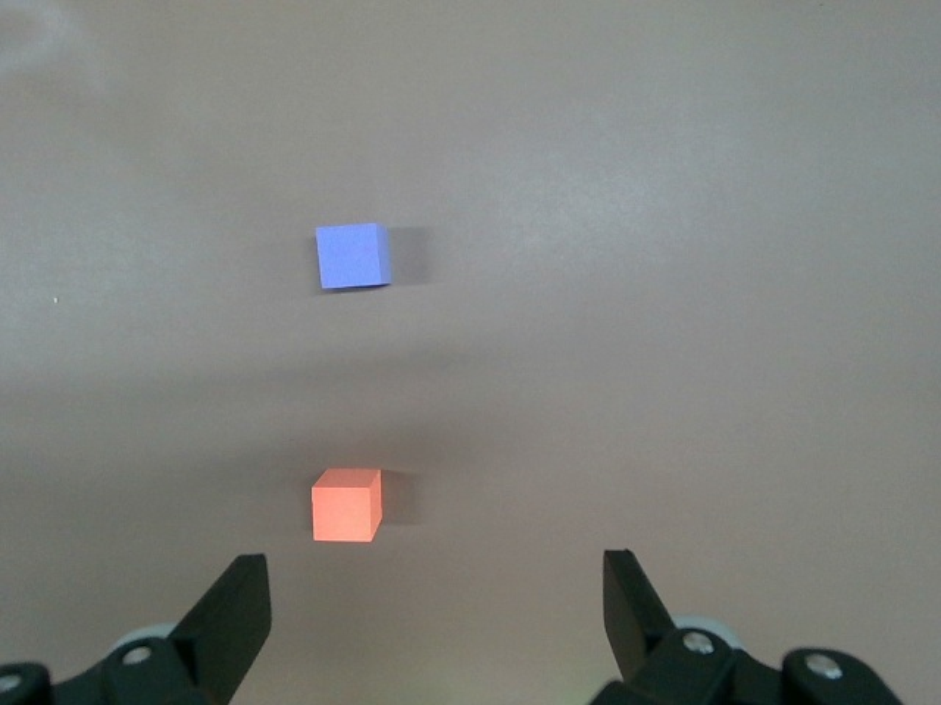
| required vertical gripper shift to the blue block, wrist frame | up 4.5 inches |
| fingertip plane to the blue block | 15.9 inches |
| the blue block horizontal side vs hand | left |
